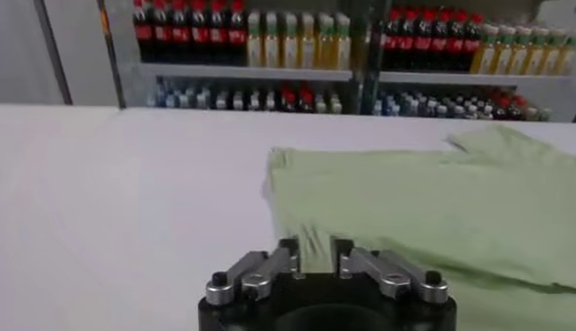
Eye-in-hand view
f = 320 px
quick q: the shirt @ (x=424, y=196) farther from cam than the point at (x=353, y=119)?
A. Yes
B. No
B
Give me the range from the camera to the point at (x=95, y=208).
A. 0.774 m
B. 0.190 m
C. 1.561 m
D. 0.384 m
D
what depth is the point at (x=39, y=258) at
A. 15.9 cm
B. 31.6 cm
B
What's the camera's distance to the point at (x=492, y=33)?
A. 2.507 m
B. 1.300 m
B
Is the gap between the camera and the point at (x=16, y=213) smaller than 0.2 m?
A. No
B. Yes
A
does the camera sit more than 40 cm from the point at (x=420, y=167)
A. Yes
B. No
A
